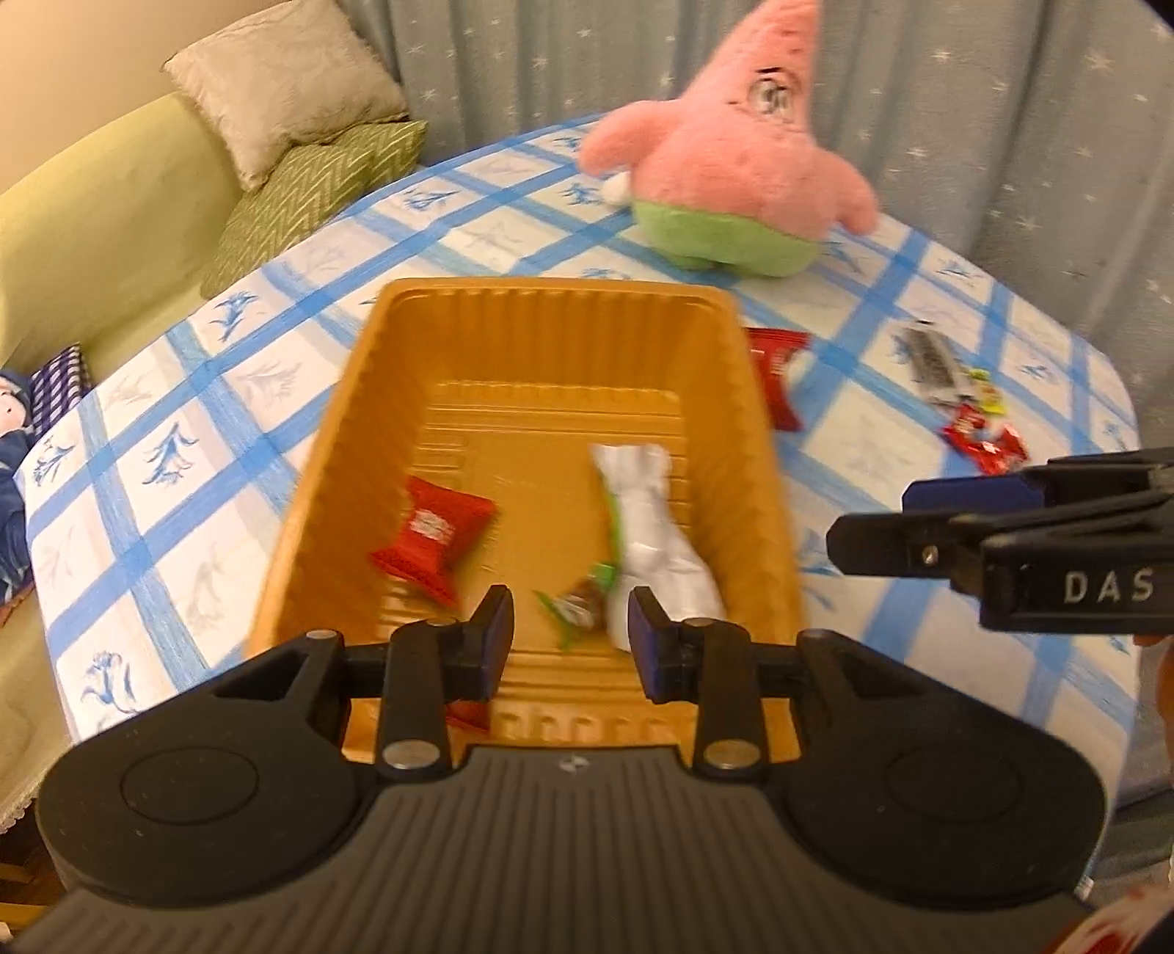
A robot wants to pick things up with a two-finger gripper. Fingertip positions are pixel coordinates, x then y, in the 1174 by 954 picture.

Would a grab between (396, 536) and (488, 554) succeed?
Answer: Yes

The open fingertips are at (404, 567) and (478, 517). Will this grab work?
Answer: No

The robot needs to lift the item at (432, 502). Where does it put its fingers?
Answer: [[415, 611], [443, 484]]

